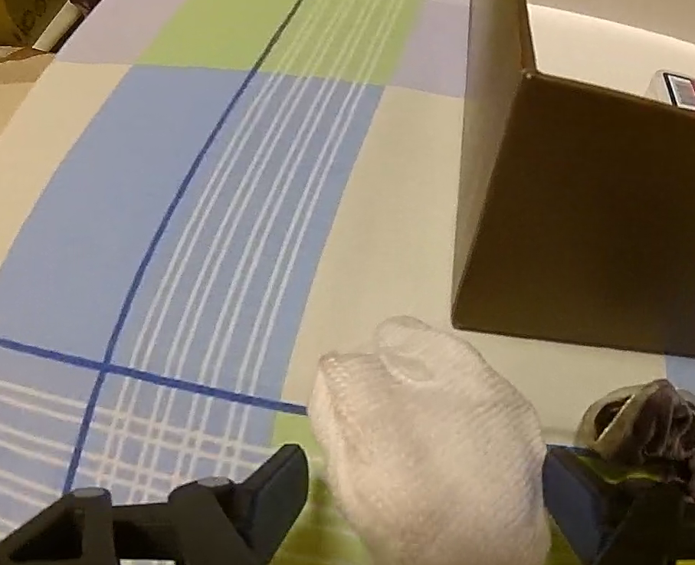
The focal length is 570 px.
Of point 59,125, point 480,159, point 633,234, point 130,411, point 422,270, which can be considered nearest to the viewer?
point 633,234

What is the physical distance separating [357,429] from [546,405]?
0.103 meters

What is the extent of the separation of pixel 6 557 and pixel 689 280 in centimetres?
19.0

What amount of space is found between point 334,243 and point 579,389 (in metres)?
0.113

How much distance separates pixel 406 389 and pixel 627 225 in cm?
7.5

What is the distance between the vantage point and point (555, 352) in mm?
208

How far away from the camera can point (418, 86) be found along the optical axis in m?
0.283

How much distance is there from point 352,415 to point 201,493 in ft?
0.136

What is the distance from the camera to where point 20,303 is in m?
0.221

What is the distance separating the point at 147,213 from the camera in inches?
9.58

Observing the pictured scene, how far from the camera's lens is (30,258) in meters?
0.233

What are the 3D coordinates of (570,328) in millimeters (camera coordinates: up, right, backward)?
(-16, 82, -198)

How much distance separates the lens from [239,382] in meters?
0.204

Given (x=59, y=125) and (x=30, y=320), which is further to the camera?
(x=59, y=125)

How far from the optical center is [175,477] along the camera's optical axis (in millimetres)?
186

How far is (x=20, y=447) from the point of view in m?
0.190

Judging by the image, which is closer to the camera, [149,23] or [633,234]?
[633,234]

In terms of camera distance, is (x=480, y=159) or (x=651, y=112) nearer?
(x=651, y=112)

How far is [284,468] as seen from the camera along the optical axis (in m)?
0.130

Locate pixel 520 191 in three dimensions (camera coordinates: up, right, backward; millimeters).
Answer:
(24, 44, -141)

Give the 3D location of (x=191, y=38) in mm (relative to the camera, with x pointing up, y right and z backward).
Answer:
(144, -95, -309)

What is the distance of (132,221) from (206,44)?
0.128 metres

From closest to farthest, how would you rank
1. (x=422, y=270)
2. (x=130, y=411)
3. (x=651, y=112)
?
(x=651, y=112) → (x=130, y=411) → (x=422, y=270)
